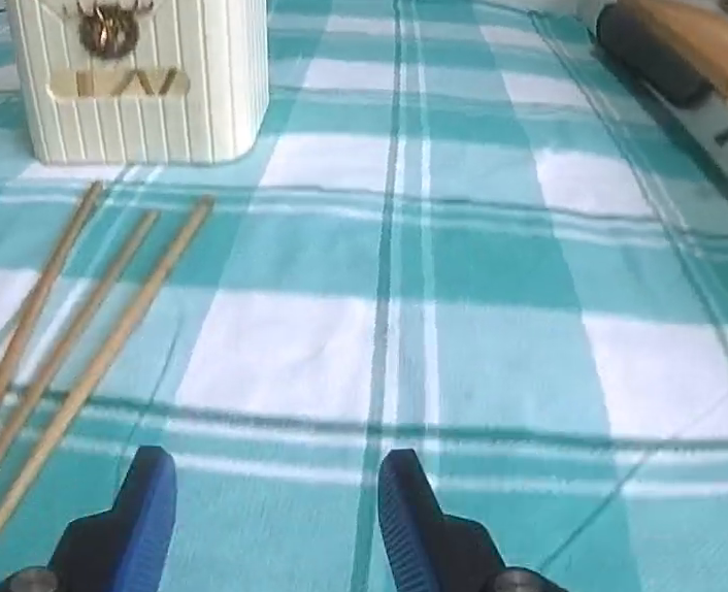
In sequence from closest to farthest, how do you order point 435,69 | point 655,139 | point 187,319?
point 187,319, point 655,139, point 435,69

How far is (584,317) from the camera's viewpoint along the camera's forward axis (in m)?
0.296

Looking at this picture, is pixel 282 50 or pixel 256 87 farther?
pixel 282 50

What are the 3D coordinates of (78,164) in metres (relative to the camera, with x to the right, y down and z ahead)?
(-0.190, -0.090, 0.390)

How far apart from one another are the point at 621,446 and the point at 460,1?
2.212ft

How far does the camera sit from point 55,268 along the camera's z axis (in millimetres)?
293

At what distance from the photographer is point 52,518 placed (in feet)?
0.625

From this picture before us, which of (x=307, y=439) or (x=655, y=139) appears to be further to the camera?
(x=655, y=139)

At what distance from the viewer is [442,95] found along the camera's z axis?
0.506 metres

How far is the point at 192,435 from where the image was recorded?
22.7 centimetres

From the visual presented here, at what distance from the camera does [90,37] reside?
1.088 ft

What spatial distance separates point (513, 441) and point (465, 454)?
0.067ft

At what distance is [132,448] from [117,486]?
1.8cm

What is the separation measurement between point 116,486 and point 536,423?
0.529 feet

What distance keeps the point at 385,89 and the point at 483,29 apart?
10.18 inches

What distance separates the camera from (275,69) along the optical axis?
1.773 ft

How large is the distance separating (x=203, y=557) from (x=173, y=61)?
0.281 meters

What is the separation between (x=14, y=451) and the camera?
21.0cm

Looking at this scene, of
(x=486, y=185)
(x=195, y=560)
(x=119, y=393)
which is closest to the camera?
(x=195, y=560)

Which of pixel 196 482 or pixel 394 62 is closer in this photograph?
pixel 196 482

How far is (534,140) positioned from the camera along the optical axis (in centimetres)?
44.4

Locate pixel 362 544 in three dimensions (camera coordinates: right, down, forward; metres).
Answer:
(0.001, 0.081, 0.198)

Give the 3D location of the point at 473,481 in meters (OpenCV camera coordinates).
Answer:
(0.041, 0.066, 0.221)
